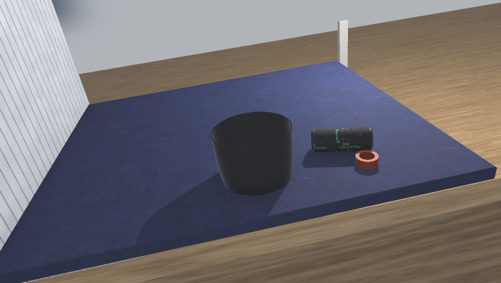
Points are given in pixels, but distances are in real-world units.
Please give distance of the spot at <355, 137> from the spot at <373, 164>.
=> 0.076 m
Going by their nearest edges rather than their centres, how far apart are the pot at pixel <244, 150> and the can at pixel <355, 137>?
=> 0.057 m
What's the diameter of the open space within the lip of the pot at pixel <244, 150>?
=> 0.163 m
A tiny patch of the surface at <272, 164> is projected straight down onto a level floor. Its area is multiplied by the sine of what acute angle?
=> 2 deg
